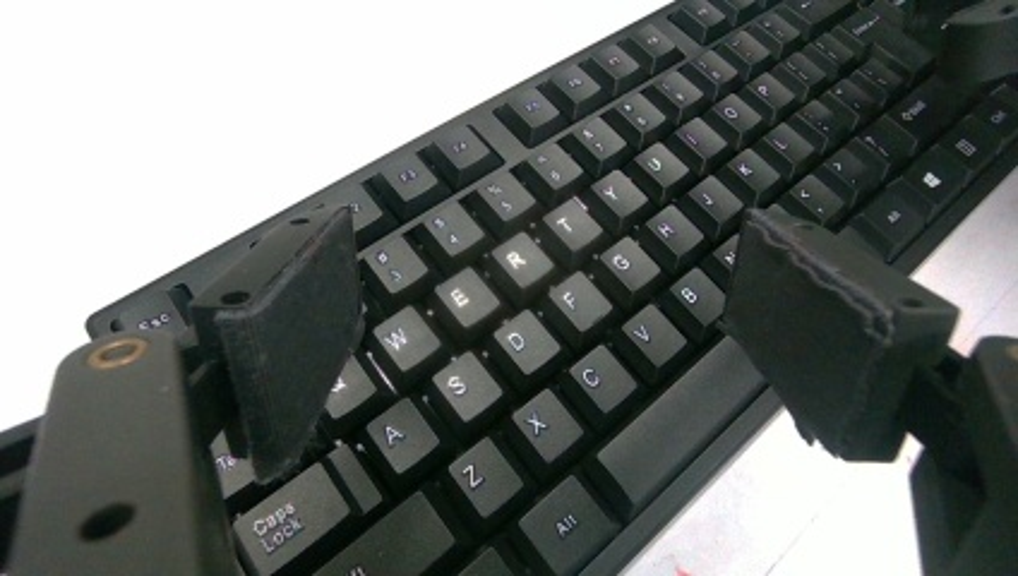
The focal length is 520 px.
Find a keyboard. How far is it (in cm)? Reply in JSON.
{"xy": [546, 361], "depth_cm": 13.2}
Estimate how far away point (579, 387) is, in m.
0.13
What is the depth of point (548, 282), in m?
0.14
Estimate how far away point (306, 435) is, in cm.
8.5
